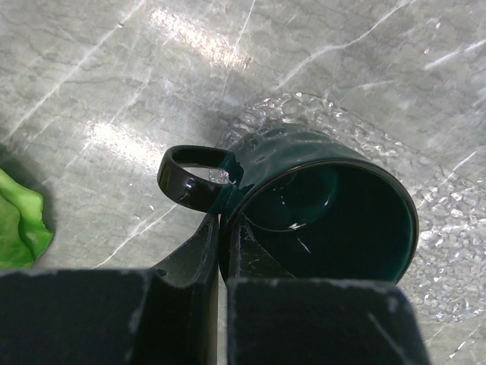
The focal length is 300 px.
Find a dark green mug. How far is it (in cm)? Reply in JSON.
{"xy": [331, 216], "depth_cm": 19.4}
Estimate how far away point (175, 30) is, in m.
0.180
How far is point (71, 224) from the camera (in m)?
0.214
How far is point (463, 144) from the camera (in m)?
0.219
